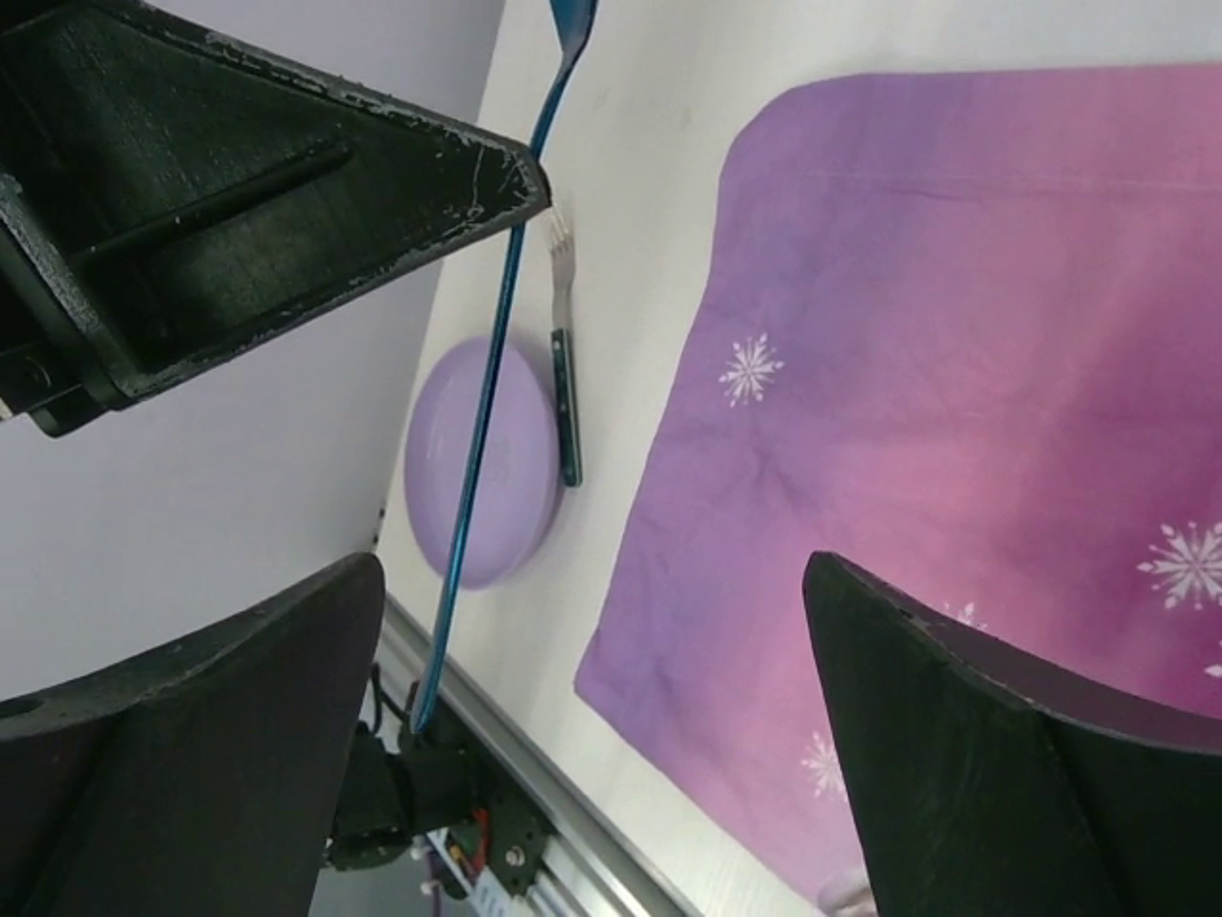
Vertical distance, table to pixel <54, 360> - 337 millimeters
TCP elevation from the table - 252 millimeters
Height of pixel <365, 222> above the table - 295 millimeters
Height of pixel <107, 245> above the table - 332 millimeters
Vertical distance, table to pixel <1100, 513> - 0 millimeters
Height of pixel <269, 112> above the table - 311 millimeters
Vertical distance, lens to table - 354 millimeters
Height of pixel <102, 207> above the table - 332 millimeters
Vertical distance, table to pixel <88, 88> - 335 millimeters
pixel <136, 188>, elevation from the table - 327 millimeters
